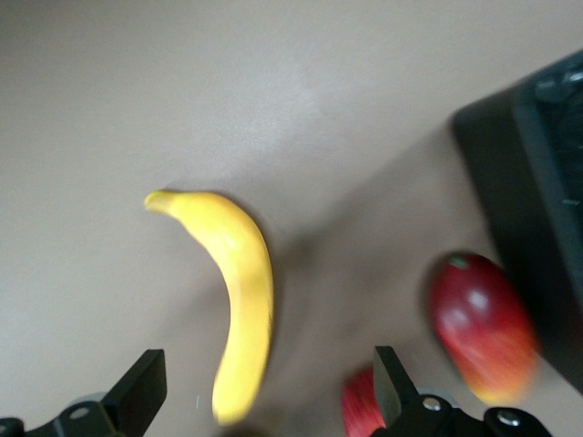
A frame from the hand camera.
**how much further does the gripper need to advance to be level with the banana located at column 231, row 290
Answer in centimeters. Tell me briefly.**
9.6 centimeters forward.

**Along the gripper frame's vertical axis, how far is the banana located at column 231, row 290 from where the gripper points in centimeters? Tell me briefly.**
Offset is 0.4 centimeters up.

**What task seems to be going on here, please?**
The gripper, which is open and holding nothing visible, may be about to pick up one of the fruit-like items on the surface.

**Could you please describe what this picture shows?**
A yellow banana, a red and yellow mango-like fruit and a partly hidden red object lie on a pale surface beside a dark box-like object, with two black gripper fingers at the bottom edge.

